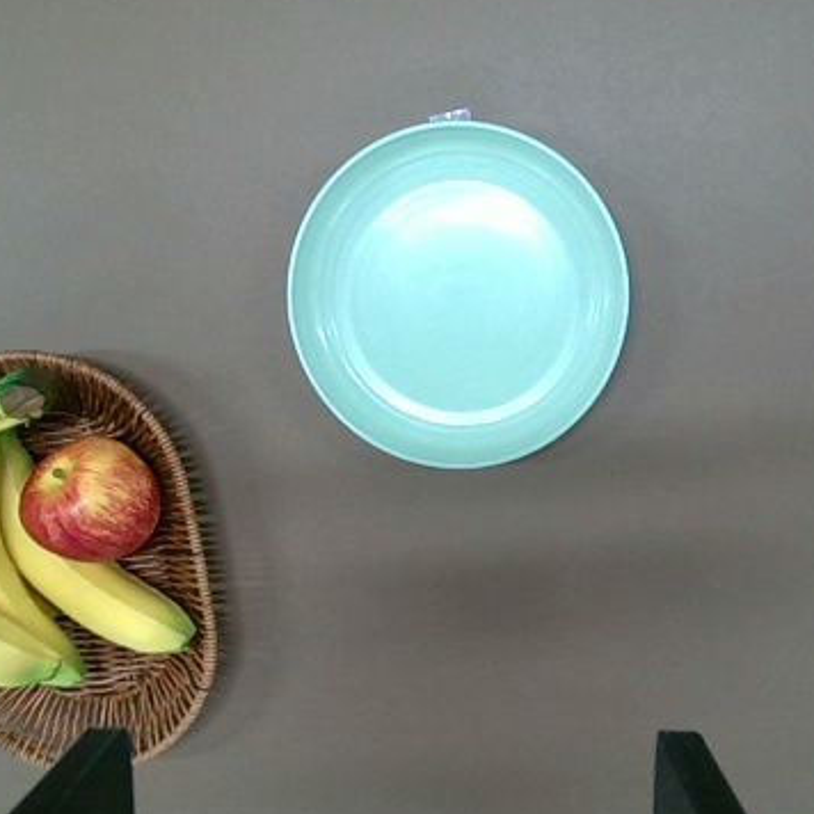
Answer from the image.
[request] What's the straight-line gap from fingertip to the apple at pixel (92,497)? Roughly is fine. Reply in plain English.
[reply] The fingertips are 15 in from the apple at pixel (92,497).
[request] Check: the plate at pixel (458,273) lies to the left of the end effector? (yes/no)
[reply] no
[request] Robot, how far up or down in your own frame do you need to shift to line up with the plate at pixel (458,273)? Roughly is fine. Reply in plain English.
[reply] That's 4 in up, gripper frame.
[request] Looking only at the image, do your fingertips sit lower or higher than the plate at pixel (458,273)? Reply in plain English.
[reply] In the image, the fingertips appear lower than the plate at pixel (458,273).
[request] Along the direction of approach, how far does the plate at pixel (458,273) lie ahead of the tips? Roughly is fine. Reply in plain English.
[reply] 15 in forward.
